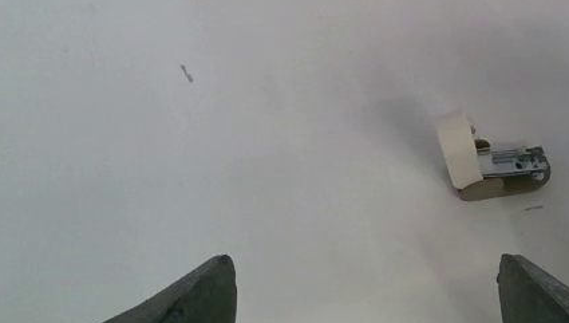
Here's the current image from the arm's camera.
What is the depth value of the spot at pixel (168,243)?
A: 29.6 centimeters B: 19.5 centimeters
Answer: A
Depth-wise, the spot at pixel (216,287) or the spot at pixel (208,173): which comes first?
A: the spot at pixel (208,173) B: the spot at pixel (216,287)
Answer: B
From where this photo was taken, how far away is the spot at pixel (320,129)?
A: 33.5 centimeters B: 68.8 centimeters C: 16.3 centimeters
Answer: A
Estimate depth: the spot at pixel (202,178).
A: 260.1 centimeters B: 63.6 centimeters C: 128.6 centimeters D: 31.4 centimeters
Answer: D
How far away does the spot at pixel (157,118) sit from the point where this was shot?
A: 52.2 centimeters B: 33.0 centimeters C: 20.8 centimeters
Answer: B
What's the range from the camera to the spot at pixel (10,59)?
A: 22.1 centimeters B: 14.4 centimeters C: 33.9 centimeters
Answer: C
